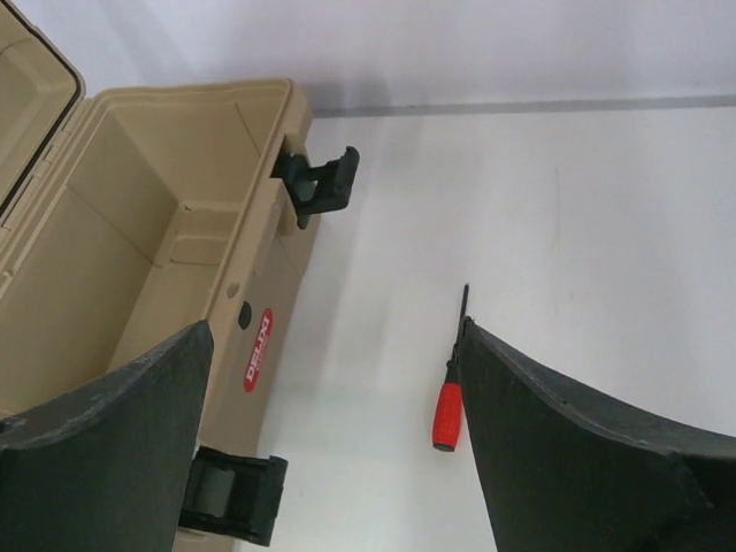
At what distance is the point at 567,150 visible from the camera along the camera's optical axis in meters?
0.574

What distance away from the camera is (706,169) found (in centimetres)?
52.9

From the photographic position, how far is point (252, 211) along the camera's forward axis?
380 mm

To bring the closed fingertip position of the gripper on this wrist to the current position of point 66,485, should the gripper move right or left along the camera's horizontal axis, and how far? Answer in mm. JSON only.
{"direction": "left", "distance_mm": 31}

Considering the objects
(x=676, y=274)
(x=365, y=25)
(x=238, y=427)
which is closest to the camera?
(x=238, y=427)

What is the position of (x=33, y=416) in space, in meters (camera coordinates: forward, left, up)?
(0.077, 0.055, -0.023)

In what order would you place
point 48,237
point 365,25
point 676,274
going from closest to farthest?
point 48,237 → point 676,274 → point 365,25

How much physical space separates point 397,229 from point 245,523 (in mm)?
352

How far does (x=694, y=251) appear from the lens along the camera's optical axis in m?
0.486

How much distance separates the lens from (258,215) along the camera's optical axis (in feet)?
1.237

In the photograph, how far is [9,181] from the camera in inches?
16.71

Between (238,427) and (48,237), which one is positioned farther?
(48,237)

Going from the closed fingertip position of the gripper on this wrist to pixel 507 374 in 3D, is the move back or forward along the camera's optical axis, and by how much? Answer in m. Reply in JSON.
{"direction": "back", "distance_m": 0.042}

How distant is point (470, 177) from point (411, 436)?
300 millimetres

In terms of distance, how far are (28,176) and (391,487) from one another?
43.1 centimetres

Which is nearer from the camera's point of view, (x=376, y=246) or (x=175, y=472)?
(x=175, y=472)

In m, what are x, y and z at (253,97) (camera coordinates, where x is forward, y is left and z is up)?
(0.461, 0.108, 0.169)

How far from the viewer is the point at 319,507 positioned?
425mm

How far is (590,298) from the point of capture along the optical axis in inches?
18.90

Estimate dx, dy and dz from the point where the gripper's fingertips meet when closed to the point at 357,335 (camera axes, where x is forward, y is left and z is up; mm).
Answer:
(352, 1, -43)

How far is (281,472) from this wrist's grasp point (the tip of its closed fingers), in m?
0.190

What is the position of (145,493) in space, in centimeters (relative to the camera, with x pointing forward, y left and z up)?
(9.4, 4.4, -4.3)

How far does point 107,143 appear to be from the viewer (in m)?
0.497

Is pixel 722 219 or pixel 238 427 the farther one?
pixel 722 219

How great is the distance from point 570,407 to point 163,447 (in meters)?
0.082

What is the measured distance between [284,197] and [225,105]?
0.467ft

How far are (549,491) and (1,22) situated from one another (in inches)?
21.92
